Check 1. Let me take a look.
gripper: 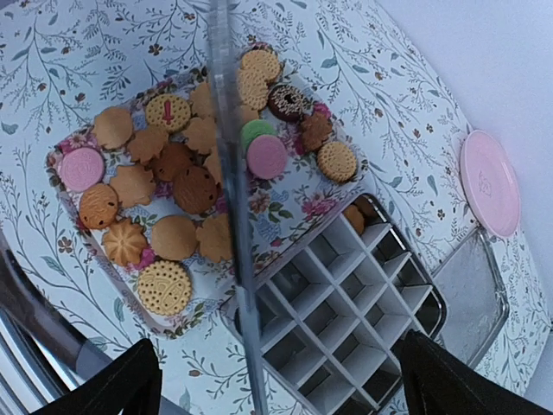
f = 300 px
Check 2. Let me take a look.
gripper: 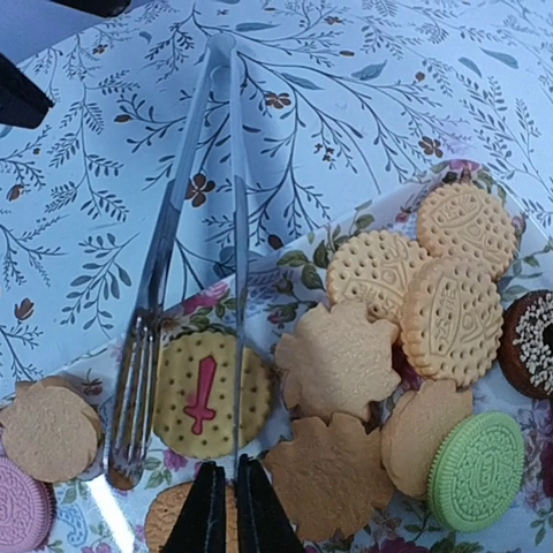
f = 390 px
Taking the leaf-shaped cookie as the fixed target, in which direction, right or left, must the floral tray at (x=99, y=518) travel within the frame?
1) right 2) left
1)
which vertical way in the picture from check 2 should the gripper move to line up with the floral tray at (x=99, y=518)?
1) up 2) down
2)
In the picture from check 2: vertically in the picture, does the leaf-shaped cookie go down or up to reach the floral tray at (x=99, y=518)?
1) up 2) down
2)
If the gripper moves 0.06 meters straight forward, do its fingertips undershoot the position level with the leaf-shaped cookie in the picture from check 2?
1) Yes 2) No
2)
